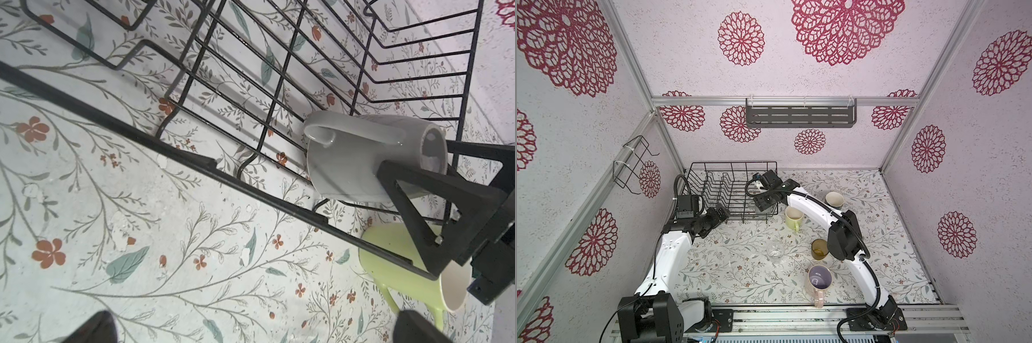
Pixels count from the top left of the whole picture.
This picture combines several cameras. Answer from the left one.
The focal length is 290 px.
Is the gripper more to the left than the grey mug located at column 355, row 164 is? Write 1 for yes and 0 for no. 1
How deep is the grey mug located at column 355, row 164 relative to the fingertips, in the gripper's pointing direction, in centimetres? 16.5 centimetres in the pointing direction.
